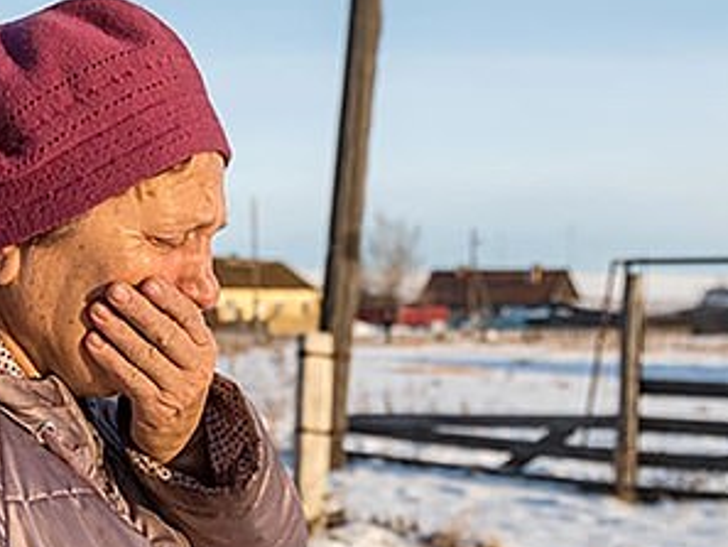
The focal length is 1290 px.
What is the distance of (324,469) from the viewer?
25.5 ft

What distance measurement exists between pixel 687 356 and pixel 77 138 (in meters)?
27.8

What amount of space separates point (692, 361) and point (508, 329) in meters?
17.7

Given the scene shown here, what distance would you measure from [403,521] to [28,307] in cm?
690

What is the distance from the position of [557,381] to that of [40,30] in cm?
2186

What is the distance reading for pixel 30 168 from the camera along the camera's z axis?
1.37 m

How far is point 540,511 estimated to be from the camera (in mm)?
9135

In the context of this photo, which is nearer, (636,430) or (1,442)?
(1,442)

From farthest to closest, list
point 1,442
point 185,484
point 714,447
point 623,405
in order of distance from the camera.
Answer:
point 714,447 > point 623,405 > point 185,484 > point 1,442

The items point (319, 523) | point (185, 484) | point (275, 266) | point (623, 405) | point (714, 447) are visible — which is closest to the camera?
point (185, 484)

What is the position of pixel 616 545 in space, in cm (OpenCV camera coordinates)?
(153, 166, 796)

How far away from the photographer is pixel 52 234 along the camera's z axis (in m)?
1.43

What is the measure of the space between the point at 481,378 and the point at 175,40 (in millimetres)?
21537

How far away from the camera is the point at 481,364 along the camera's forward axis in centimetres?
2761

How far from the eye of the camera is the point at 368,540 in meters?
7.64

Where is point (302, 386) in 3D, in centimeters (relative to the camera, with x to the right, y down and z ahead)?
(-37, 68, 776)

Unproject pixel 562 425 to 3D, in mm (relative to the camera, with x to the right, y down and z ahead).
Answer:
(1568, 1211, 10411)

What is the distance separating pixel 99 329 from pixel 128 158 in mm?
200

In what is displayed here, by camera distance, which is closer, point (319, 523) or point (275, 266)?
point (319, 523)

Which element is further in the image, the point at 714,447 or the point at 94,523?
the point at 714,447

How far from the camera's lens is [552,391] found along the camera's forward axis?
20.5 meters

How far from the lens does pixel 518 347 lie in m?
36.8

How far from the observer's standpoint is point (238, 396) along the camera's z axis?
5.93ft
